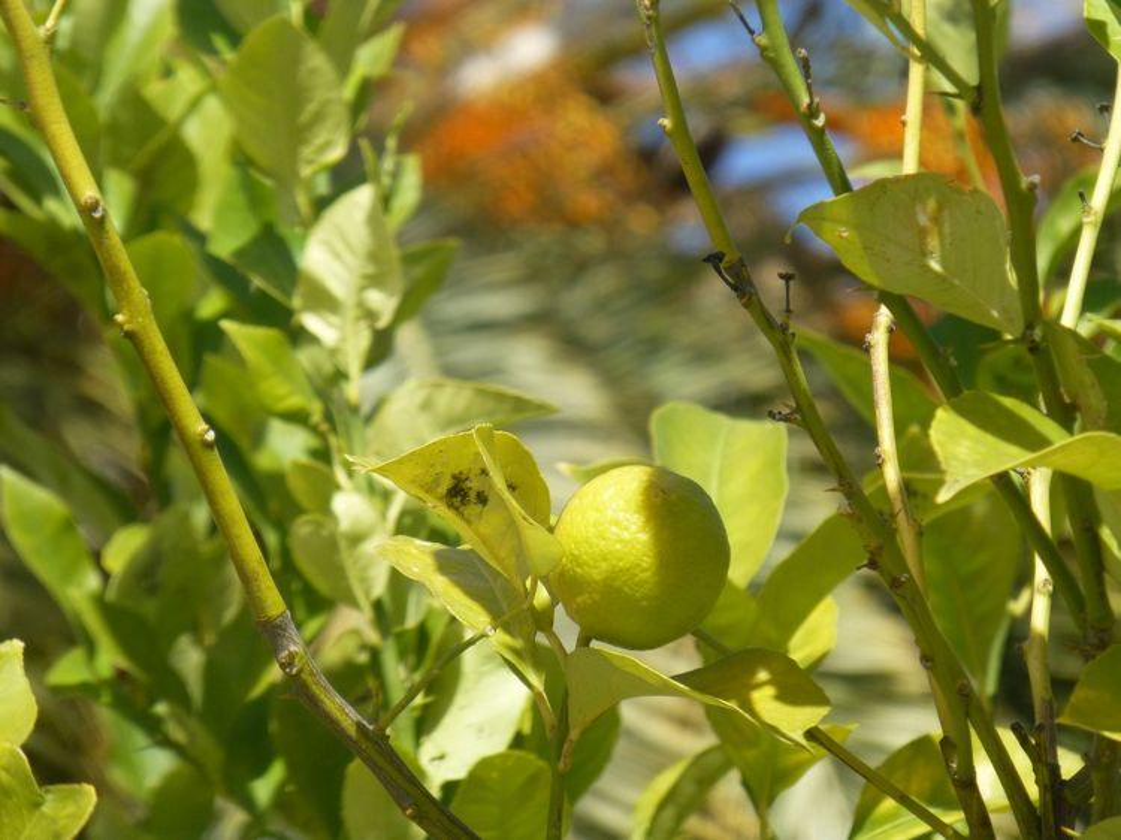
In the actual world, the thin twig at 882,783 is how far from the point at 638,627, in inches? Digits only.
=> 3.9
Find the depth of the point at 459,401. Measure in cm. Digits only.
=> 88.8
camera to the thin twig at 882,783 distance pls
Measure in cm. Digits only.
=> 70.6
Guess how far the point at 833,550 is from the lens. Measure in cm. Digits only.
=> 82.0
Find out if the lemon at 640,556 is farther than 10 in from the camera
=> yes
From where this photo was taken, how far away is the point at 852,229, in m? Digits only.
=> 0.708
